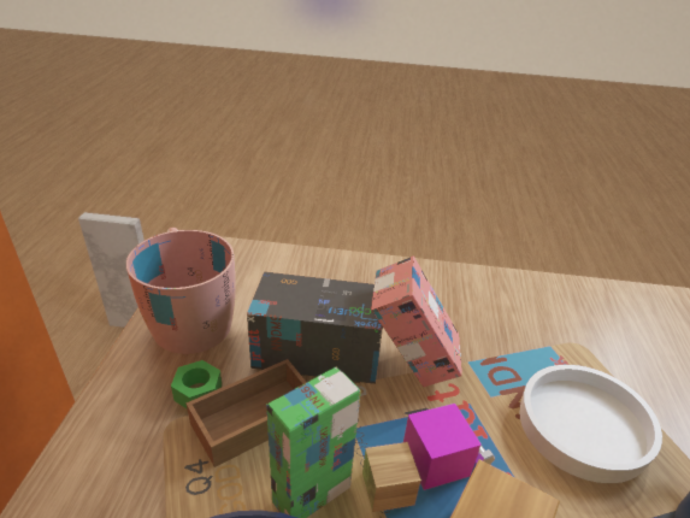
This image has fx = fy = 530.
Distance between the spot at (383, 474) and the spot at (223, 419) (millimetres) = 125
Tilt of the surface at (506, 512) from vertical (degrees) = 90
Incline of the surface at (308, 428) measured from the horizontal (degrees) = 89
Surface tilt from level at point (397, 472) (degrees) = 0
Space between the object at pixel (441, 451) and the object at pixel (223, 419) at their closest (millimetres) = 66
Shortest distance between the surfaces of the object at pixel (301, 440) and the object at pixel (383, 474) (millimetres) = 10
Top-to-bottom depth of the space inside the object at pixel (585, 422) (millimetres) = 13
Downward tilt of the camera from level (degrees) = 35
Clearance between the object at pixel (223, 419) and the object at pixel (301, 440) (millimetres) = 40
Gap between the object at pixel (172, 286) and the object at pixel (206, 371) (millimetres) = 23
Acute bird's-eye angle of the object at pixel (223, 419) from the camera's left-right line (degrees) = 35
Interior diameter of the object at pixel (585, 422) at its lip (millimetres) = 86
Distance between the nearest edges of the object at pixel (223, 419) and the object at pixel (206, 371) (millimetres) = 8
